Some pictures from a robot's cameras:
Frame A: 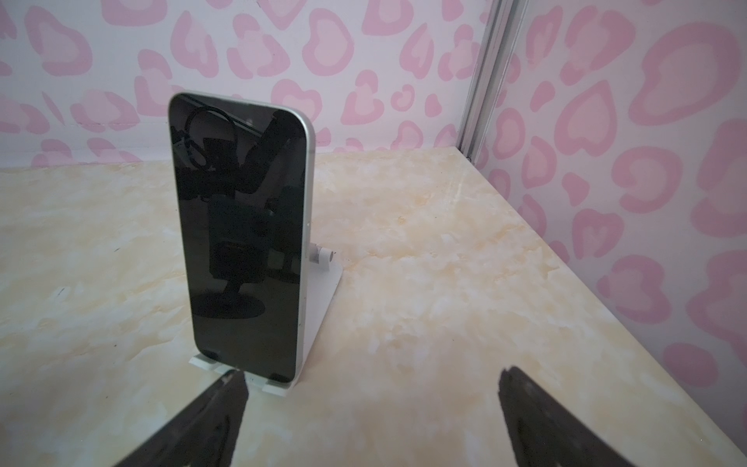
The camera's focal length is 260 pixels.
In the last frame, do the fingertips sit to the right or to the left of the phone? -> right
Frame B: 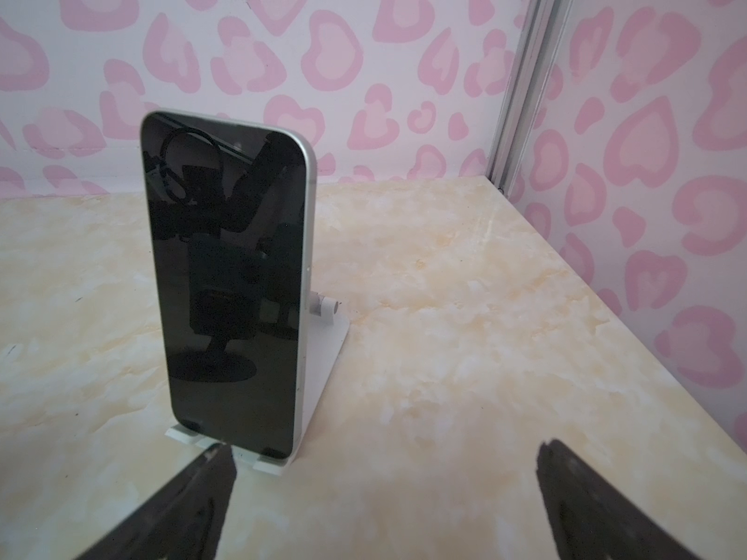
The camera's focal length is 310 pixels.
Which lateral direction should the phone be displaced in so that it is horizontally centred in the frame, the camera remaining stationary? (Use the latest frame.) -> right
